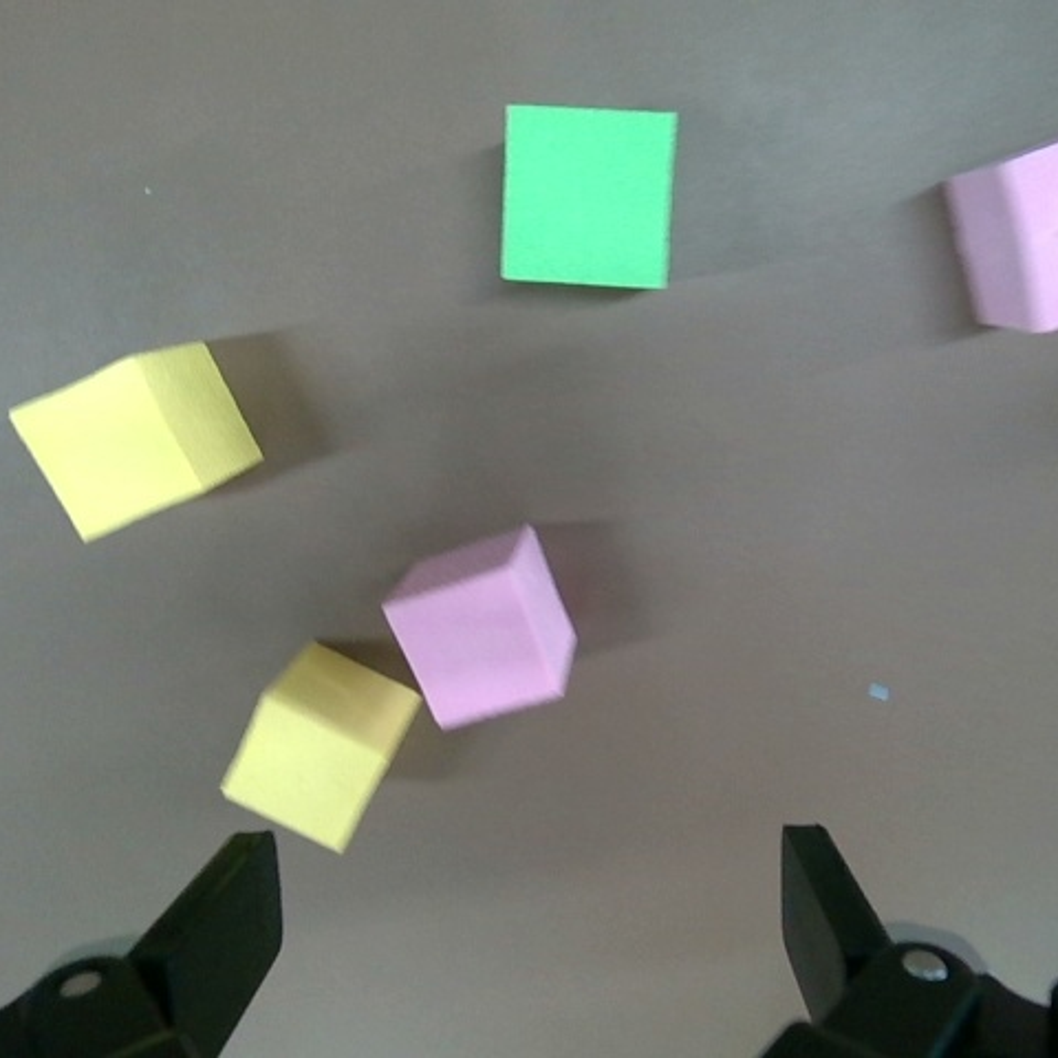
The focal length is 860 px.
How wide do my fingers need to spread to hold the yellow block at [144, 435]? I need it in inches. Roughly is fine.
3 inches

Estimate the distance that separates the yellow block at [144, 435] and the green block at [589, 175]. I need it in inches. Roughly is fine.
8 inches

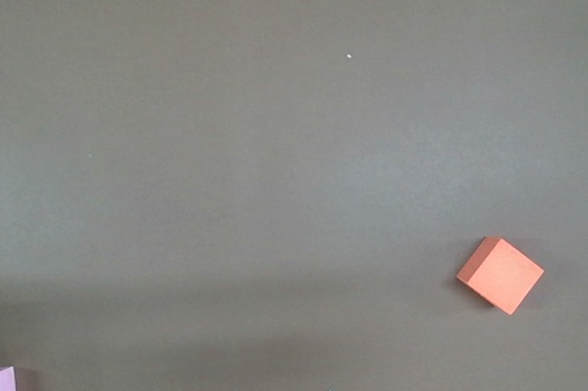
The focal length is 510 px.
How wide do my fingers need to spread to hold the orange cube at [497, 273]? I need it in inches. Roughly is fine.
3 inches

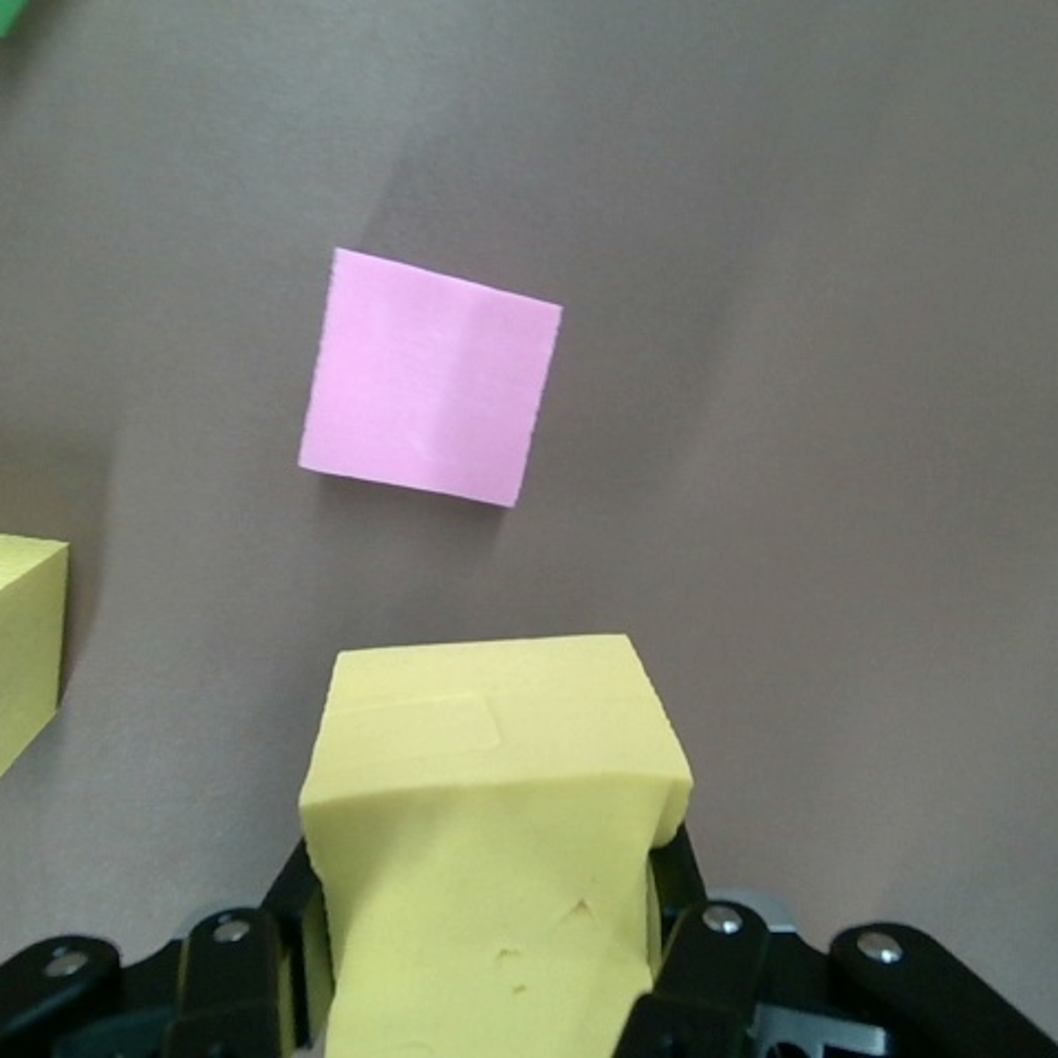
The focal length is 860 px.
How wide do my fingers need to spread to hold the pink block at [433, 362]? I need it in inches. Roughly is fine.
2 inches

